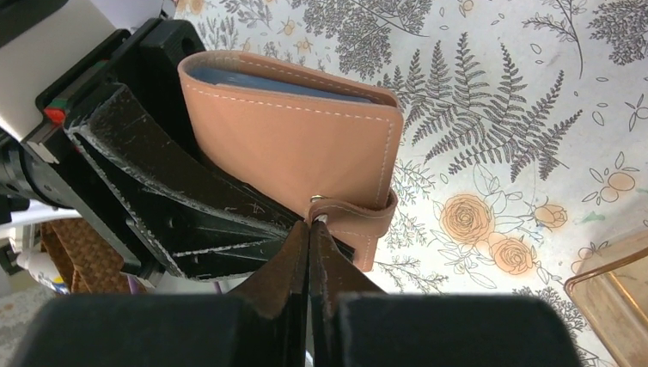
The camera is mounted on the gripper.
point x=88, y=108 camera range (centimeters):
11.1
point x=389, y=75 camera distance (centimeters):
31.9
point x=504, y=24 depth (from camera) (centimeters):
26.1
depth reading for point x=137, y=45 (centimeters):
13.5
